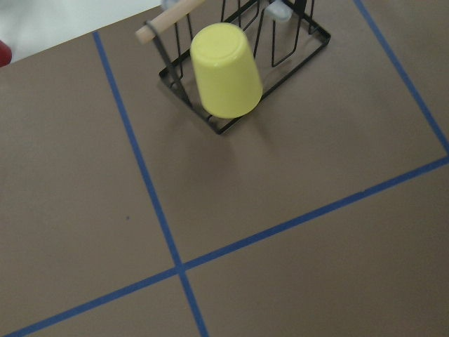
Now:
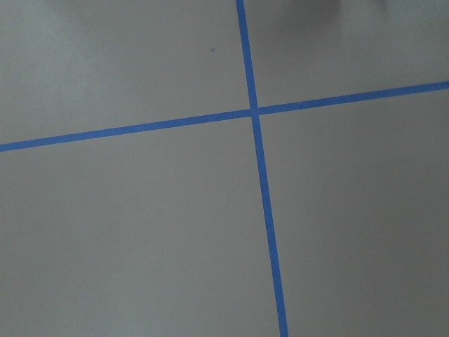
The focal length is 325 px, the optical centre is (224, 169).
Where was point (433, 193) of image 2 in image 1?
[363, 306]
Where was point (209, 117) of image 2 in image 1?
[138, 285]
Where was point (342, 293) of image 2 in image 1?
out of view
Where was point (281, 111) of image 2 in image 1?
[204, 261]
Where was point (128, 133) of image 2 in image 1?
[63, 320]
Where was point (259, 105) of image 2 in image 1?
[183, 261]
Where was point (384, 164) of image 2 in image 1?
[311, 290]
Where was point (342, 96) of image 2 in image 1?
[256, 234]
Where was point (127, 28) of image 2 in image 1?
[45, 216]
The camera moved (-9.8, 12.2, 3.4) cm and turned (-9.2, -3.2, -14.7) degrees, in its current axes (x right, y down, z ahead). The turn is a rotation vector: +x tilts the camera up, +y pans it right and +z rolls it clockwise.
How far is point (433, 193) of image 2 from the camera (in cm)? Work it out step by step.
Same point in image 1: (363, 306)
Lens distortion: small
With the camera's turn undone = (363, 306) rotated by (9.2, 3.2, 14.7) degrees = (344, 282)
Disparity in x = 344 − 433 = -89 px
Pixels from centre = 344 − 224 = 120 px
Depth = (focal length × move right − pixels from centre × move ahead) ÷ disparity = (325 × (-9.8) − 120 × 3.4) ÷ (-89) = (-3185 − 408) ÷ (-89) = -3593 ÷ (-89) = 40.4 cm
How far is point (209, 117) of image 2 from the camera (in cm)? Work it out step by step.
Same point in image 1: (138, 285)
Lens distortion: small
With the camera's turn undone = (138, 285) rotated by (9.2, 3.2, 14.7) degrees = (141, 207)
Disparity in y = 207 − 117 = 90 px
Pixels from centre = 207 − 169 = 38 px
Depth = (focal length × move down − pixels from centre × move ahead) ÷ disparity = (325 × 12.2 − 38 × 3.4) ÷ 90 = (3965 − 129.2) ÷ 90 = 3835.8 ÷ 90 = 42.6 cm
